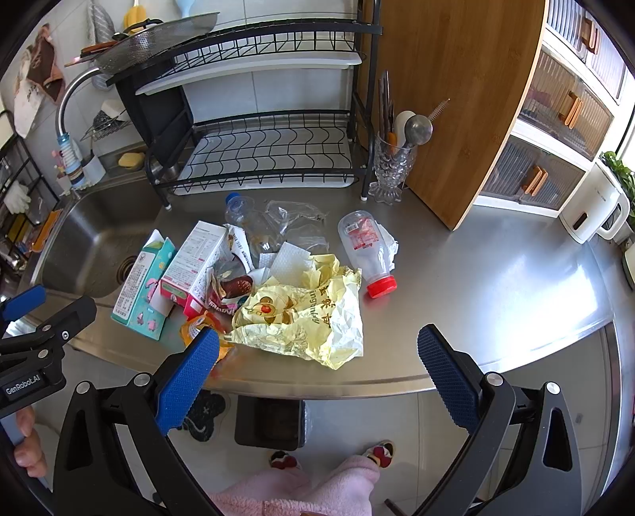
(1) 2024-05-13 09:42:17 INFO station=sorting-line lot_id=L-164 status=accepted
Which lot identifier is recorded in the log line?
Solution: The recorded lot identifier is L-164.
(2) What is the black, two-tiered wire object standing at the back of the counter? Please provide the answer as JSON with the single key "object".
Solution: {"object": "dish rack"}
(3) How distant is the black bin at column 270, row 423 from point column 131, row 364?
Solution: about 649 millimeters
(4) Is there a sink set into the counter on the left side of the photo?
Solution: Yes, a metal sink is set into the counter on the left side.
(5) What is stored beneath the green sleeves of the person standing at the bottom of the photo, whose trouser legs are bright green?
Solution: The trouser legs are pink, not green.
